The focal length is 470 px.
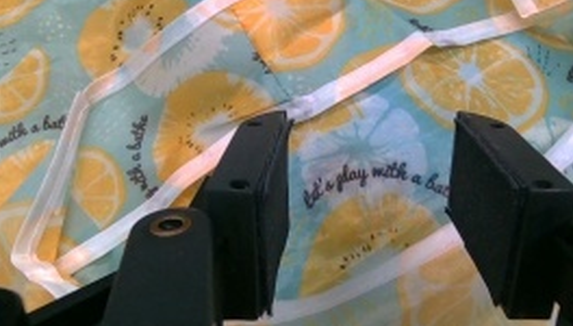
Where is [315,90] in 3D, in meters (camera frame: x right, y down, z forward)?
(0.010, -0.024, 0.156)

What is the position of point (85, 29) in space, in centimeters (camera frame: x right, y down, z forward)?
(-8.1, -5.5, 20.1)

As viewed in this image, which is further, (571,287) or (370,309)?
(370,309)

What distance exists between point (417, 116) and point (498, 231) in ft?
0.242

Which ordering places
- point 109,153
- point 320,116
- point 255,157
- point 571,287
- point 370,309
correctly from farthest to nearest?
point 109,153, point 320,116, point 370,309, point 255,157, point 571,287

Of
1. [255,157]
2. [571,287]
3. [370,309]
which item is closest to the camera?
[571,287]

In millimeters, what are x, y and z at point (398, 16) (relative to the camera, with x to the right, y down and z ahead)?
(40, -52, 162)

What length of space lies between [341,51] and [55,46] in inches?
4.65

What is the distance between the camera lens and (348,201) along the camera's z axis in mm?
144

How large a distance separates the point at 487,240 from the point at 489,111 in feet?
0.246

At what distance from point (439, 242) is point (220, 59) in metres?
0.096

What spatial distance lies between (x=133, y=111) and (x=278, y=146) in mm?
102

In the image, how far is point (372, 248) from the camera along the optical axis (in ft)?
0.451

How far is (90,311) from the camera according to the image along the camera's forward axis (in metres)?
0.075

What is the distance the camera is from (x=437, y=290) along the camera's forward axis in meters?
0.113

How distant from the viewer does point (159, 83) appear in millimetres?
177

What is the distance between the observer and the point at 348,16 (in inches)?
6.45

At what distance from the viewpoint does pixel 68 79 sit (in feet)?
0.639

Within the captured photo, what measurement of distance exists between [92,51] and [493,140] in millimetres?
167

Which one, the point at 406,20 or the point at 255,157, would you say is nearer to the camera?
the point at 255,157

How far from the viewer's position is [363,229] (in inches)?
5.52

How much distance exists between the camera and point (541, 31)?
0.164 metres

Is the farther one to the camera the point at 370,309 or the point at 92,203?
the point at 92,203
